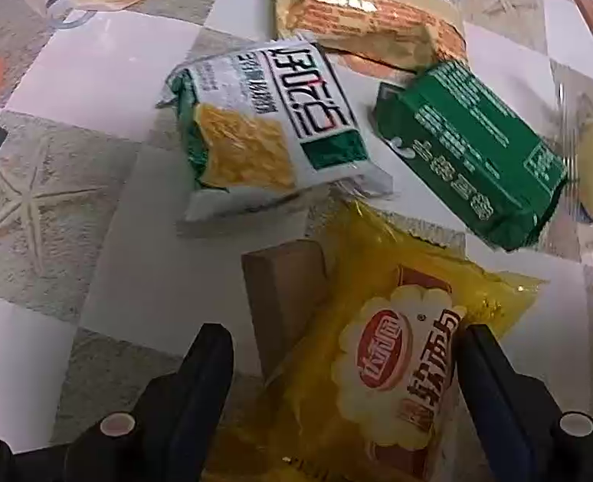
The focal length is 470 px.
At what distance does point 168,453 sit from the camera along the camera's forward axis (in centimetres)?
7.4

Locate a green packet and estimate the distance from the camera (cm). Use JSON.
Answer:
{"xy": [465, 148], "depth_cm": 15.5}

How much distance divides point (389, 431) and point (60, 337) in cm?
9.6

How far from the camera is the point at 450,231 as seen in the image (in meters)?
0.17

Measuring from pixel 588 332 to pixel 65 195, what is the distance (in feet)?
0.66

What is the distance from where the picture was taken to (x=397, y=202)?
0.17 m

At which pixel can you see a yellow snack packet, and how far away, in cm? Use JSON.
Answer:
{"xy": [381, 408], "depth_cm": 9.1}

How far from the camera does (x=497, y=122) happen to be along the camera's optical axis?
0.16 meters

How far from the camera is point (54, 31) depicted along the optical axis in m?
0.17

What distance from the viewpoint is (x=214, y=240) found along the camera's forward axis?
0.482ft

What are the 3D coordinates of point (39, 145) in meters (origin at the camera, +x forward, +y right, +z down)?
(0.147, -0.092, -0.032)

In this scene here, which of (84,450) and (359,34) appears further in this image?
(359,34)

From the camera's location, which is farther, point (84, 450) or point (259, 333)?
point (259, 333)

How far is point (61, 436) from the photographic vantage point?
0.11 meters

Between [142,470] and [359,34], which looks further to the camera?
[359,34]

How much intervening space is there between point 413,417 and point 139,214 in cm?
10.2

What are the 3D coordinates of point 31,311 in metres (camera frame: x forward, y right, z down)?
(0.126, -0.081, 0.022)

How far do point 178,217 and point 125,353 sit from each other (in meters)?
0.05

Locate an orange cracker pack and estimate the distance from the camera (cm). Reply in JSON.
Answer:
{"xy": [365, 10], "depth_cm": 16.1}

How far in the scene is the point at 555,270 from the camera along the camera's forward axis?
0.563 ft

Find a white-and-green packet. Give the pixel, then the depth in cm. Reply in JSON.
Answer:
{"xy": [266, 132], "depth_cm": 13.3}
